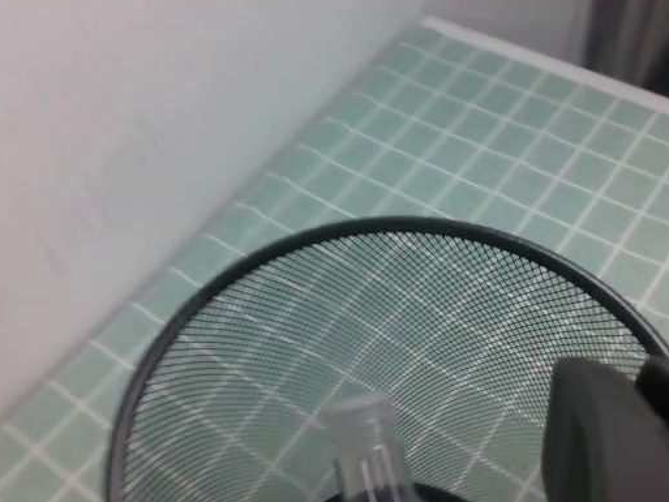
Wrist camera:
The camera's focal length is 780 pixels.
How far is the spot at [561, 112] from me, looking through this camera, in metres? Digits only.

0.805

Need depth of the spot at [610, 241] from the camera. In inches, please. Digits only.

27.5

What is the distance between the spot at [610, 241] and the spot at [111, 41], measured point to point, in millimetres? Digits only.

447

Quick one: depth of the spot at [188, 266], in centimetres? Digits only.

72.9

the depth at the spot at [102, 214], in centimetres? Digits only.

63.7

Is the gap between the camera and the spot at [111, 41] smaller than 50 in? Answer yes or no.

Yes

